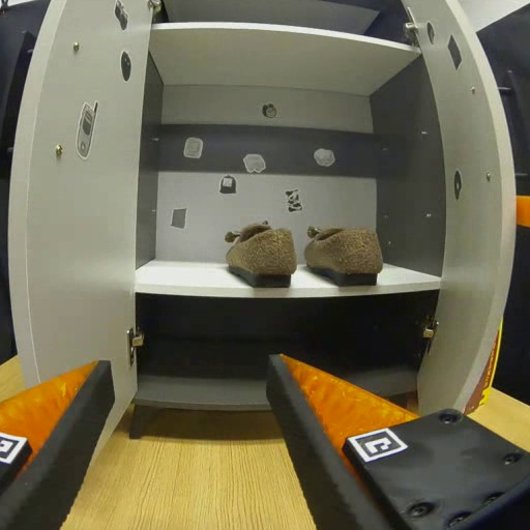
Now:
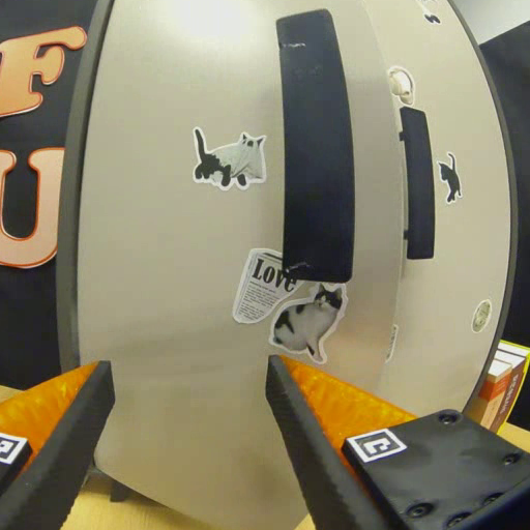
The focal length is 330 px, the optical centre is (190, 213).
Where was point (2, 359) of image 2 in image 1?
hidden
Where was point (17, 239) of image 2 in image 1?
hidden
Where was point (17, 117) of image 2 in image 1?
hidden
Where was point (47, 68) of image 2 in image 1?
hidden
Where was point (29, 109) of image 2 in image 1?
hidden
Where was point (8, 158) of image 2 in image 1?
hidden
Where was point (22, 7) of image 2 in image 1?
hidden
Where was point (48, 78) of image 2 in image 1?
hidden
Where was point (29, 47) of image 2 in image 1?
hidden
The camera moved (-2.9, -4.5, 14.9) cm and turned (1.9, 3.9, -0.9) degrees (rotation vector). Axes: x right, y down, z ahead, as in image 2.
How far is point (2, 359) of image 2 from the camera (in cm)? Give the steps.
Match in image 1: hidden, so can't triangulate
Depth ≈ 78.1 cm
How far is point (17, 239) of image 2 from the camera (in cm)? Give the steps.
Match in image 1: hidden, so can't triangulate
Depth ≈ 77.3 cm
